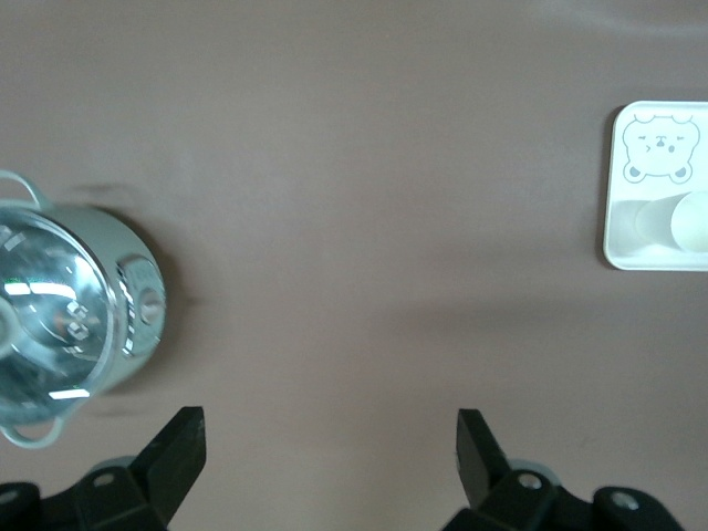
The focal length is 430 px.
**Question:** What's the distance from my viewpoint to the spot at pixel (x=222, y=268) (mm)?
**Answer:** approx. 588 millimeters

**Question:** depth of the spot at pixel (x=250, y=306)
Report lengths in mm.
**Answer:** approx. 594 millimeters

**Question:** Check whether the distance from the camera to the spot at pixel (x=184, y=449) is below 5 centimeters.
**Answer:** no

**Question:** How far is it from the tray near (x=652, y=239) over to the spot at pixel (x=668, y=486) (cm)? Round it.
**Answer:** approx. 37 centimeters

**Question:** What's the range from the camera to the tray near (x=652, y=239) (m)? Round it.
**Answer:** approx. 0.56 meters

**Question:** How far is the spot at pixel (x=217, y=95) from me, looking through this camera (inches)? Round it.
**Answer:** approx. 22 inches

